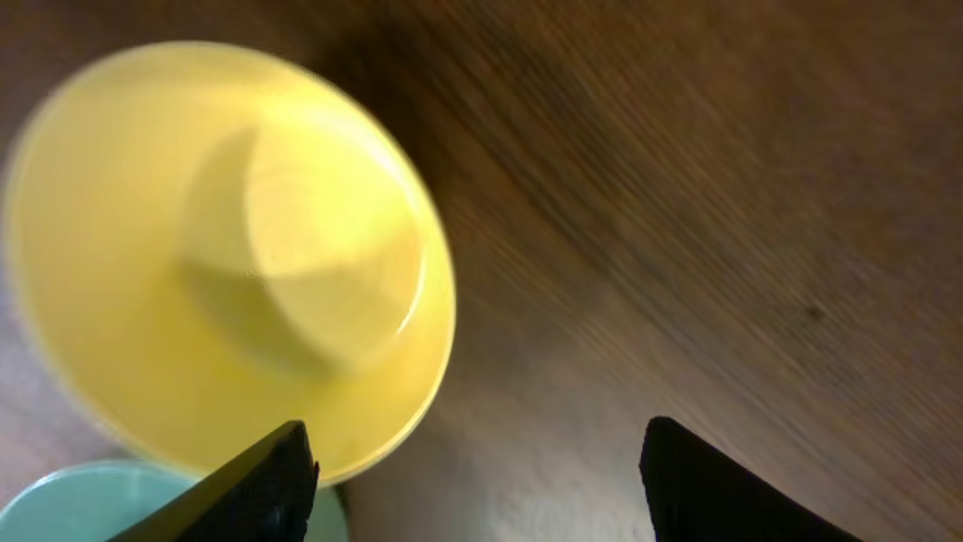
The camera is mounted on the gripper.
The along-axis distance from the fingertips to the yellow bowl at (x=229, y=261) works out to 3.3in.
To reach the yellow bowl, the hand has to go left.
